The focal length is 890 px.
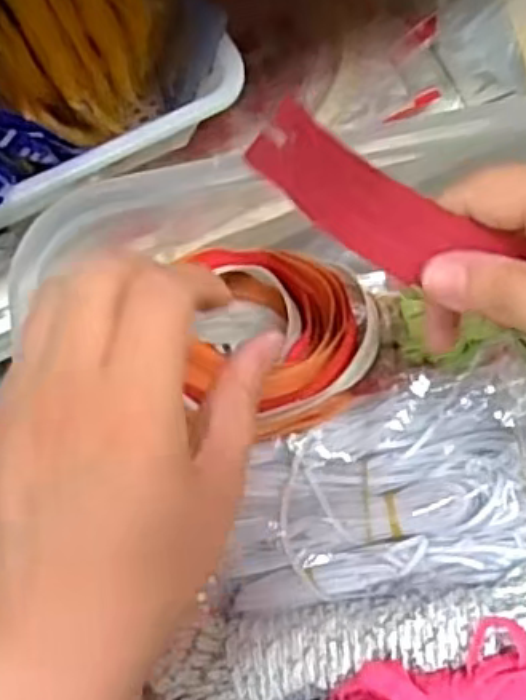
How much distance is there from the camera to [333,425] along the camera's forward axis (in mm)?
401

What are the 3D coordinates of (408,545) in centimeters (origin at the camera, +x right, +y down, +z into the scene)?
(6.0, 8.0, 36.5)

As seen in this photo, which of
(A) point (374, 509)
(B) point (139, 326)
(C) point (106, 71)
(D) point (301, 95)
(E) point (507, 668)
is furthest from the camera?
(D) point (301, 95)

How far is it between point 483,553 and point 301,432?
3.64 inches

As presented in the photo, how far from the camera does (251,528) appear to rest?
15.17 inches

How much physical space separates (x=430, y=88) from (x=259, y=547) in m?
0.525

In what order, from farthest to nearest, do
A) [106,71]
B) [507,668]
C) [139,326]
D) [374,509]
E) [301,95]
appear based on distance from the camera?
[301,95] → [106,71] → [374,509] → [507,668] → [139,326]

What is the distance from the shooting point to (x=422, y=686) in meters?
0.335

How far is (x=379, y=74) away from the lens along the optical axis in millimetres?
771

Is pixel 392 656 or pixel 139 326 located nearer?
pixel 139 326

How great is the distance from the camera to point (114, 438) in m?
0.232

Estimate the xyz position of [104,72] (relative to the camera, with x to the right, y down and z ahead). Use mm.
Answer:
(-113, -198, 637)

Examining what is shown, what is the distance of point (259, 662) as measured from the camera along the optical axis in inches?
13.85

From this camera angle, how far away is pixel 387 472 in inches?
15.19

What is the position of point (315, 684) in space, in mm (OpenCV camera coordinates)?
(21, 132, 350)

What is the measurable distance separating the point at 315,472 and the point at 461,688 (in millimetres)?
106

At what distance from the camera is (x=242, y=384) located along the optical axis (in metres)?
0.274

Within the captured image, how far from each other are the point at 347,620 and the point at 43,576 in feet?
0.512

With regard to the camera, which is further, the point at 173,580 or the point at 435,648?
the point at 435,648

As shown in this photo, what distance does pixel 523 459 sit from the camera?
1.238ft

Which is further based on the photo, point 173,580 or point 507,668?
point 507,668

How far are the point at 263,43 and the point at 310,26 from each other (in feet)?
0.154

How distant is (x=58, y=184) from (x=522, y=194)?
0.408 meters
